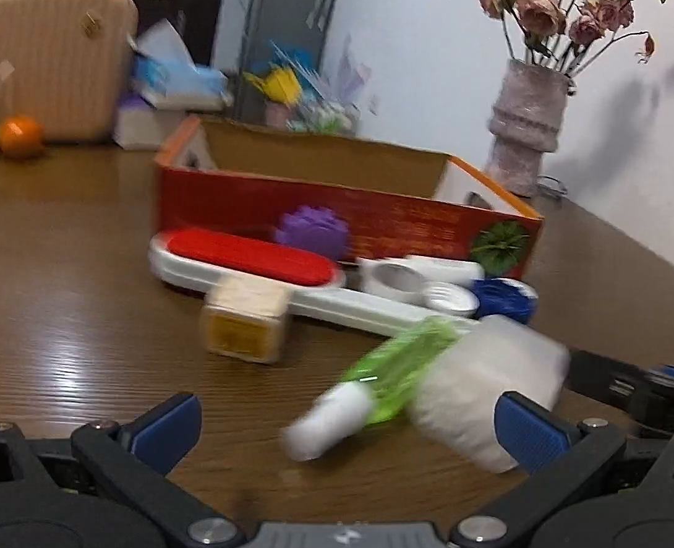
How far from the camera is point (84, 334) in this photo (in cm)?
24.2

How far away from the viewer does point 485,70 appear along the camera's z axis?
4.094 feet

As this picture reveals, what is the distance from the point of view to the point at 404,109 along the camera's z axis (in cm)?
176.0

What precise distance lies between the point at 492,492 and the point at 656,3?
3.061ft

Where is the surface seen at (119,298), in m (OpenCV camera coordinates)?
(-0.144, 0.016, 0.281)

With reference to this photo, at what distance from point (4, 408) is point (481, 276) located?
1.131ft

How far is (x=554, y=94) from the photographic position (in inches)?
27.18

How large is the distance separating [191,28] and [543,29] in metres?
4.510

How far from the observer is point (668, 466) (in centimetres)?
6.5

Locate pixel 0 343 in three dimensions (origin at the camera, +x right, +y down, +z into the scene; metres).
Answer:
(-0.197, 0.039, 0.215)

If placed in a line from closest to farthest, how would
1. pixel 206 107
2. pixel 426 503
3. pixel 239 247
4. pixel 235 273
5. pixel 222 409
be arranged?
pixel 426 503 → pixel 222 409 → pixel 235 273 → pixel 239 247 → pixel 206 107

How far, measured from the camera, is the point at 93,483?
3.15 inches

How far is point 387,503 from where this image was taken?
184 mm

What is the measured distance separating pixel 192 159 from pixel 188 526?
42.0cm

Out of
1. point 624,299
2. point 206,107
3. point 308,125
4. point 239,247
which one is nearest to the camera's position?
point 239,247

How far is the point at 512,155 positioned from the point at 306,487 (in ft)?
2.399

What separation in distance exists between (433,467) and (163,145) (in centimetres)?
57.9

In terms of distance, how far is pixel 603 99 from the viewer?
0.795m

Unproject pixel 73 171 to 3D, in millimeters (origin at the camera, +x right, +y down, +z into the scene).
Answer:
(-319, -124, 484)

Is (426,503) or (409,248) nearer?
(426,503)

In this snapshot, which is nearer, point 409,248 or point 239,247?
point 239,247

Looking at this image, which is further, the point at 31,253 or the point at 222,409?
the point at 31,253

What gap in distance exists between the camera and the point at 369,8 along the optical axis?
2.177 meters
